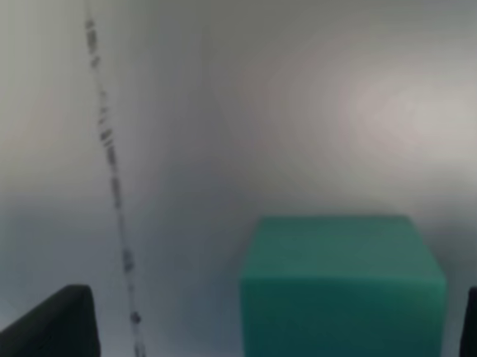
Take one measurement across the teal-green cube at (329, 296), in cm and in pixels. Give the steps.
Actual size ≈ 4.0 cm
Endpoints: (241, 296), (445, 296)
Size in the image = 445 - 241 = 204 px
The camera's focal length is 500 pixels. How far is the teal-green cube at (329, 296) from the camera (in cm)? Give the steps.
Depth = focal length * actual size / size in the image = 500 * 4.0 / 204 = 9.8 cm
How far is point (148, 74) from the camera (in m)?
0.129
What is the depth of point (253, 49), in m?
0.126
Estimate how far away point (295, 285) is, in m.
0.100
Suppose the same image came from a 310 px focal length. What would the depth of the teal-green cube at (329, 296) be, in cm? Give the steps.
Depth = focal length * actual size / size in the image = 310 * 4.0 / 204 = 6.1 cm
